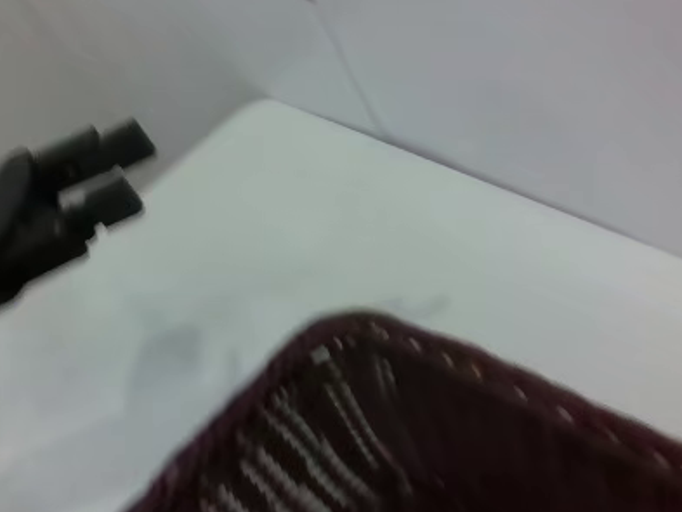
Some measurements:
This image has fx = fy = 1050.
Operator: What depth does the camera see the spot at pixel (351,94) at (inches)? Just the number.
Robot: 27.9
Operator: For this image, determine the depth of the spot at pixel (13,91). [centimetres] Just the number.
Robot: 101.1
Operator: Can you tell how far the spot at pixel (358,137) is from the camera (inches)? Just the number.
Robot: 30.3
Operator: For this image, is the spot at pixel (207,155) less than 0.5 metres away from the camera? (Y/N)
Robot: N.
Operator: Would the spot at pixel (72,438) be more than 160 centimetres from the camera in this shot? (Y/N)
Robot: N.
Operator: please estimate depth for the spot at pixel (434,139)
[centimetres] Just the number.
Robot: 67.0
